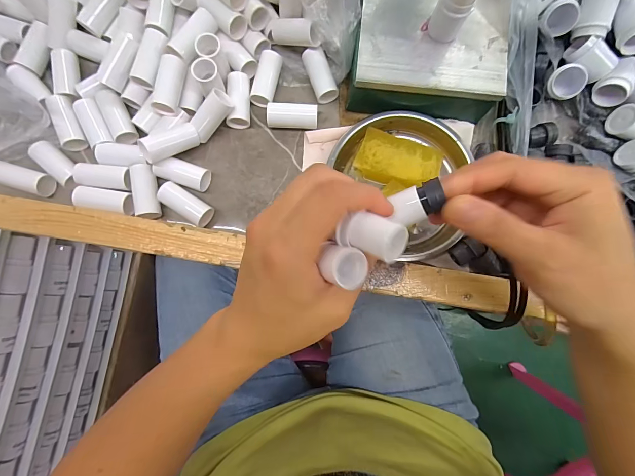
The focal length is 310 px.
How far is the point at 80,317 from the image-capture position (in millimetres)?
396

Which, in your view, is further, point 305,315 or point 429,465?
point 429,465

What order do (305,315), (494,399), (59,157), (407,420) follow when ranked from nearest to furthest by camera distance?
(305,315), (59,157), (407,420), (494,399)

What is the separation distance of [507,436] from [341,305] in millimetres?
994

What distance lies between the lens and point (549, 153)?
0.941 feet

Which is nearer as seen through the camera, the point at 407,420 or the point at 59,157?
the point at 59,157

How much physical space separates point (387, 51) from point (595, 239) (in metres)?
0.20

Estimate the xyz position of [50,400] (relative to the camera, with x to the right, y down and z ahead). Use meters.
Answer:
(-0.314, 0.191, 0.368)

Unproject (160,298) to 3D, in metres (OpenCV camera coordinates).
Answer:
(-0.230, 0.088, 0.458)

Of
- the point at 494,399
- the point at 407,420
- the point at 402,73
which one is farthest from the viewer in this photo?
the point at 494,399

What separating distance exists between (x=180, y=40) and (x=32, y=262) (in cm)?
26.4

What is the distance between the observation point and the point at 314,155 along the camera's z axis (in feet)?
0.97

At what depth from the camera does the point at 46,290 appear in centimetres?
34.5

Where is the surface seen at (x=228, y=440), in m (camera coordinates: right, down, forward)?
(-0.099, 0.227, 0.351)

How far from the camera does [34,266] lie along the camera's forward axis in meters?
0.32

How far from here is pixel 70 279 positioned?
0.37 metres

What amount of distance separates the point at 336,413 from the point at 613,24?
429 millimetres

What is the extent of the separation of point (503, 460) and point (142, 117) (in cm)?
113.9

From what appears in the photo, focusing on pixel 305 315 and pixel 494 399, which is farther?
pixel 494 399

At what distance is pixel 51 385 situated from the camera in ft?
1.19

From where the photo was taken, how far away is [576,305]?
0.16 m

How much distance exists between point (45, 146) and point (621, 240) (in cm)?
42.0

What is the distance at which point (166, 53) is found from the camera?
0.888 feet
